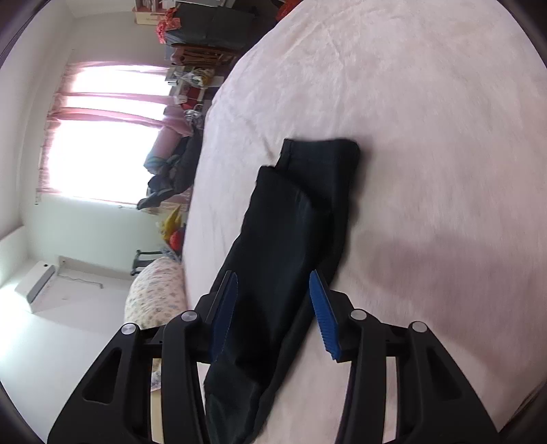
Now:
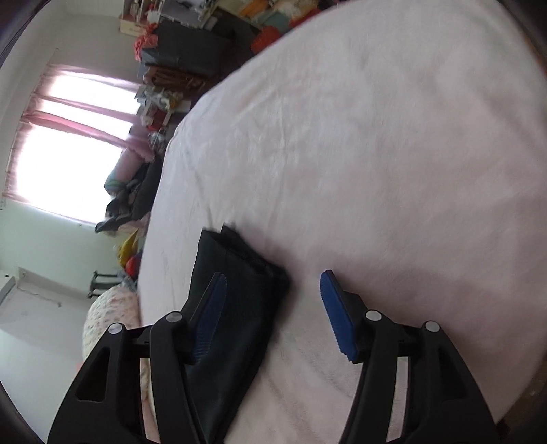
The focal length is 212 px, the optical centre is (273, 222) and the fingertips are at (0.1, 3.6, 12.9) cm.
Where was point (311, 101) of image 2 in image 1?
[356, 19]
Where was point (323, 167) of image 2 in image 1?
[382, 52]
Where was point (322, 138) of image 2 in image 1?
[374, 36]
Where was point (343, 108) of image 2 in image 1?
[386, 14]
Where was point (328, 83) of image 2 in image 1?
[367, 4]
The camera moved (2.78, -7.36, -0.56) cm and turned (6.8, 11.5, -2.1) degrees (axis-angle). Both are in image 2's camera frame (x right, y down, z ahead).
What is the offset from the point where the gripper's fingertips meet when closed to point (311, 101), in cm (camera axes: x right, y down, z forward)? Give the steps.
Same point in image 1: (356, 19)
Lens distortion: too large to triangulate
Estimated depth ≈ 16.8 cm
Right of the camera ≈ 3.5 cm
Down from the camera ≈ -11.1 cm
From the fingertips = (right, down, depth) - fingertips = (3.5, -11.1, 16.8) - (0.1, 3.6, 12.9) = (3.4, -14.7, 3.9) cm
Between the fingers? no
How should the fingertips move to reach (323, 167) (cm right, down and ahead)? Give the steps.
Same point in image 1: (382, 52)
Lens distortion: too large to triangulate
Estimated depth ≈ 14.7 cm
Right of the camera ≈ 3.6 cm
Down from the camera ≈ -4.0 cm
From the fingertips = (right, down, depth) - fingertips = (3.6, -4.0, 14.7) - (0.1, 3.6, 12.9) = (3.5, -7.6, 1.8) cm
Between the fingers? no
